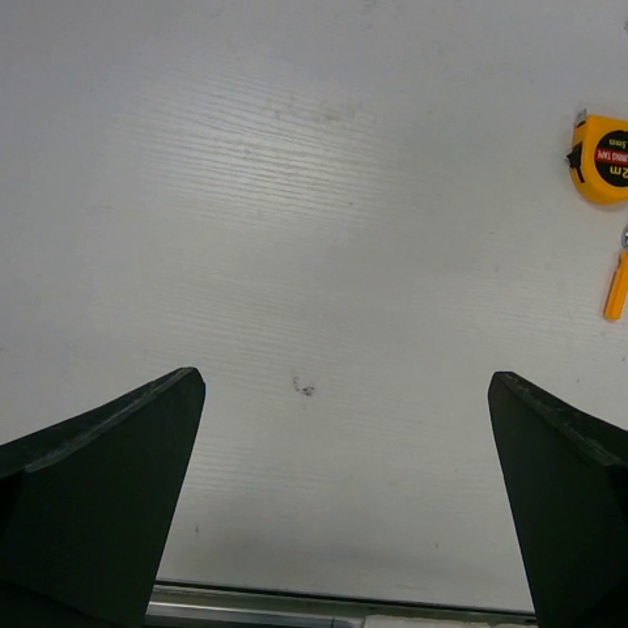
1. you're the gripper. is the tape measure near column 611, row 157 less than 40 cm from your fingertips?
Yes.
